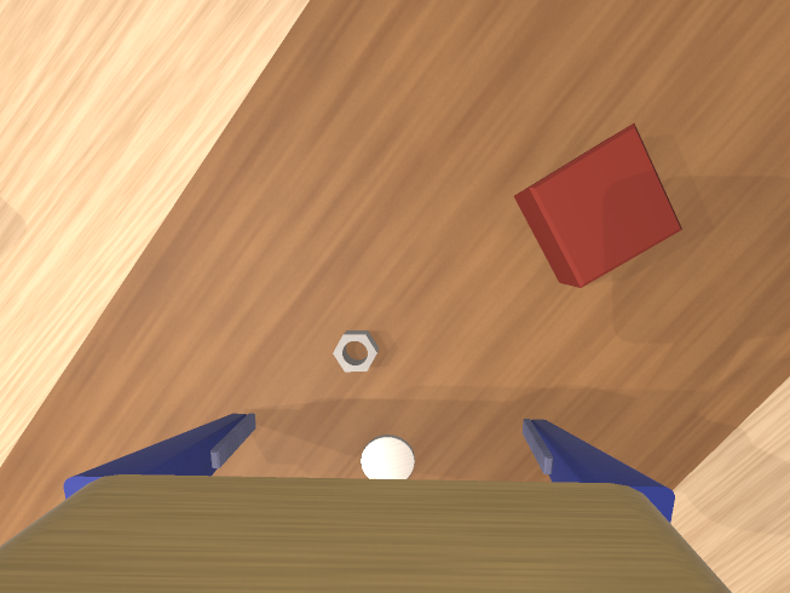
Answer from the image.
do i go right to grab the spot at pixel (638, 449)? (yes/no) Yes
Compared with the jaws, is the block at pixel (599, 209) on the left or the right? right
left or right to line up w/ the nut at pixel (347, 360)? left
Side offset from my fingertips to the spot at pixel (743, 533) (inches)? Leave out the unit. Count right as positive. 5
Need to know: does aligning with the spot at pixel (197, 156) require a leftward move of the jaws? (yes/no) Yes
